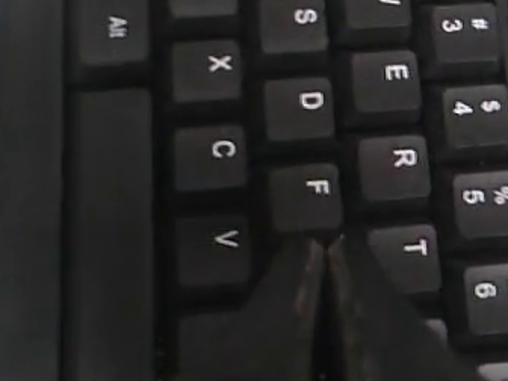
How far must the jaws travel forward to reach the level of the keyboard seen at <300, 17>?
0.062 meters.

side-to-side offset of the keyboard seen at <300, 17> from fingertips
Left: 0.004 meters.

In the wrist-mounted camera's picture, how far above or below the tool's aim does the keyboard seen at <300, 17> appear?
Up: 0.038 meters.

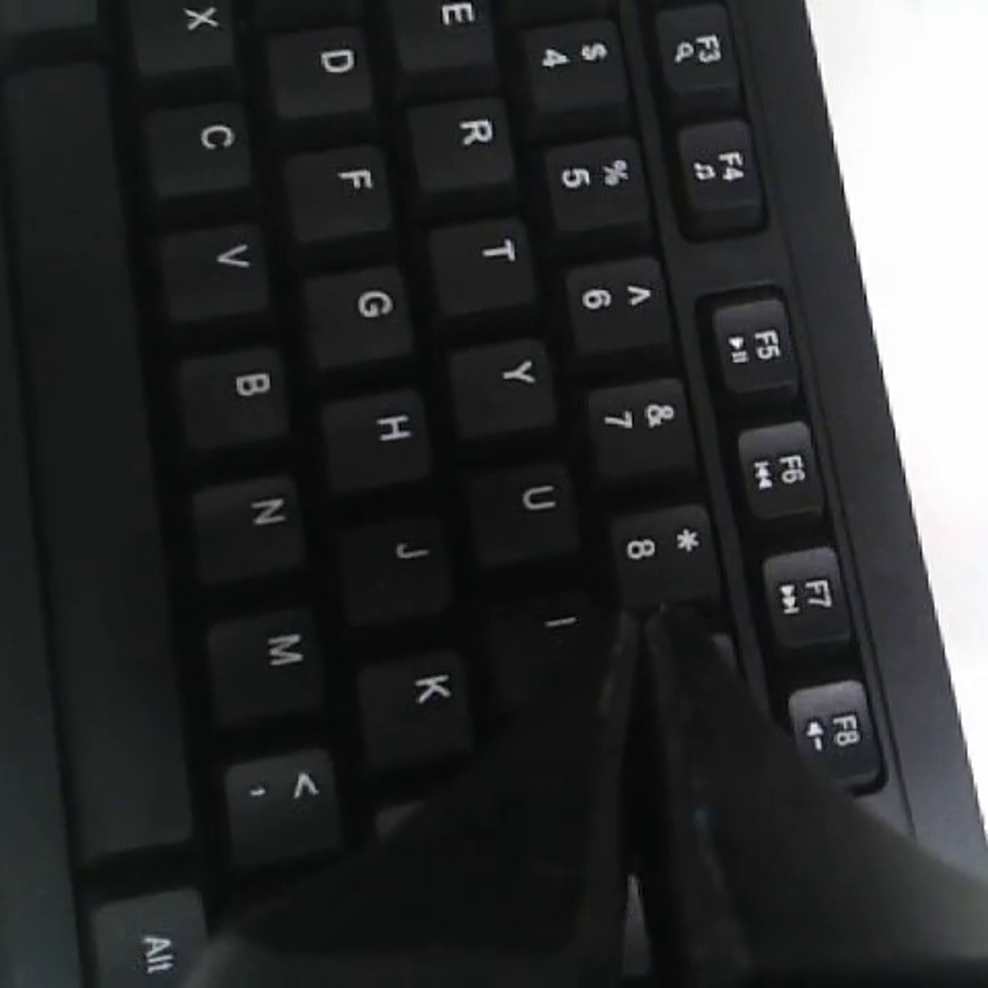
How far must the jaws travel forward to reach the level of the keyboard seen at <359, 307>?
0.048 meters.

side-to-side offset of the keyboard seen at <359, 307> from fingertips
Left: 0.041 meters.

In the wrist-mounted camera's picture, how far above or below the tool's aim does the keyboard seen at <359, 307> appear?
Up: 0.041 meters.

